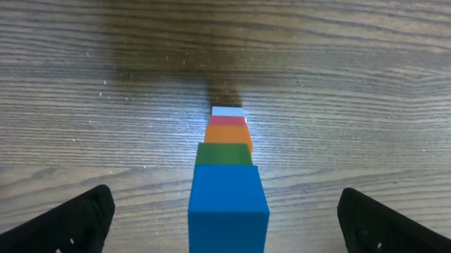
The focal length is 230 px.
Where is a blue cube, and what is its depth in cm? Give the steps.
Location: (227, 210)
Edge pixels: (189, 209), (268, 209)
Size in the image = 268 - 189 = 79 px
Actual size ≈ 2.7 cm
Depth = focal length * actual size / size in the image = 230 * 2.7 / 79 = 7.9 cm
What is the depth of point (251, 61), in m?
0.18
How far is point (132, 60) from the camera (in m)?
0.18
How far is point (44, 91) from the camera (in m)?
0.18
